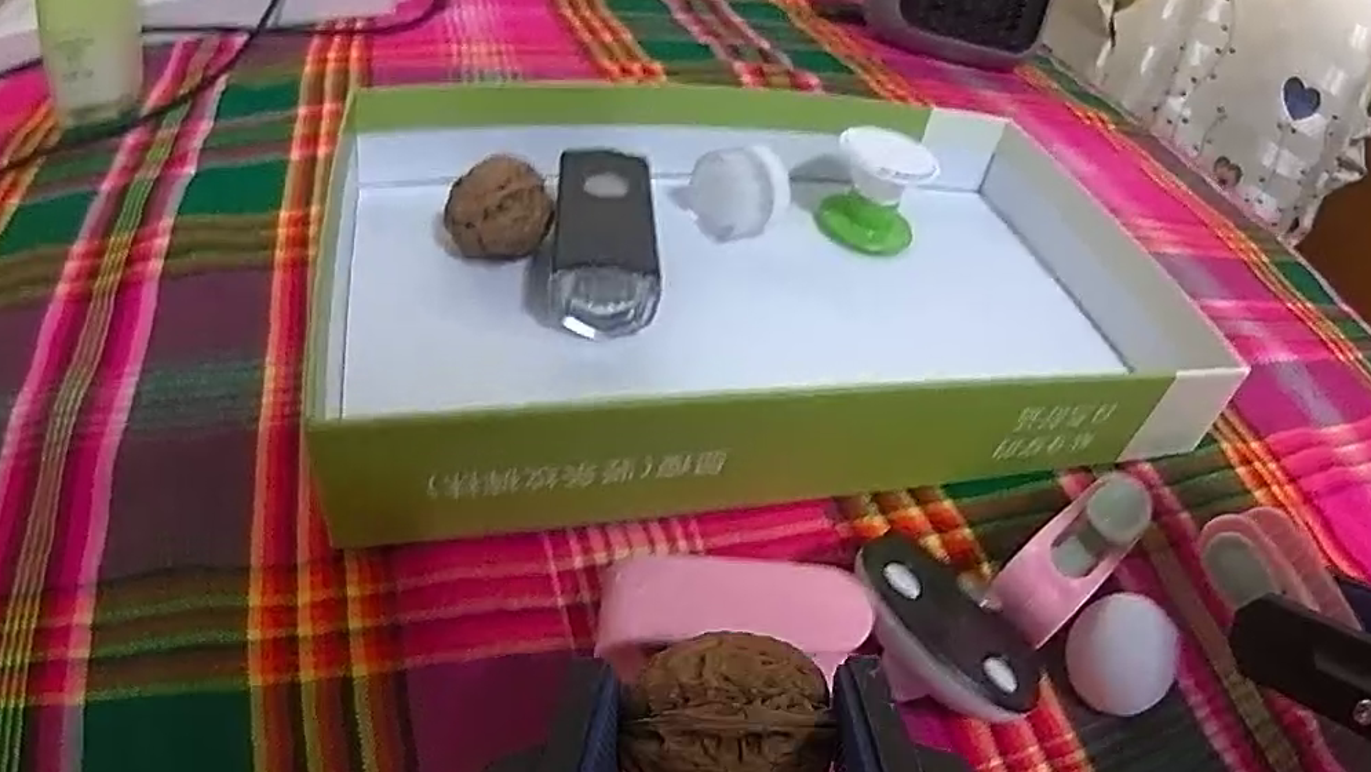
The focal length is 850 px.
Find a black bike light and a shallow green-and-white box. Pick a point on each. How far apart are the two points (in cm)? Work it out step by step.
Black bike light: at (597, 247), depth ≈ 20.5 cm
Shallow green-and-white box: at (728, 474), depth ≈ 17.4 cm
Difference across the image ≈ 6.5 cm
Depth difference = 20.5 - 17.4 = 3.1 cm
Distance = sqrt(difference across the image^2 + depth difference^2) = sqrt(6.5^2 + 3.1^2) = 7.2 cm
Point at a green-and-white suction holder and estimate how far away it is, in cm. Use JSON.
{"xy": [866, 199], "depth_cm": 26.9}
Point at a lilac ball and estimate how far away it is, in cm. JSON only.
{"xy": [1127, 654], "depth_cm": 15.8}
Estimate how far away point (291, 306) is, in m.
0.20
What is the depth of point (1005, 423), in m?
0.19
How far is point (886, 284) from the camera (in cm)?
25.9
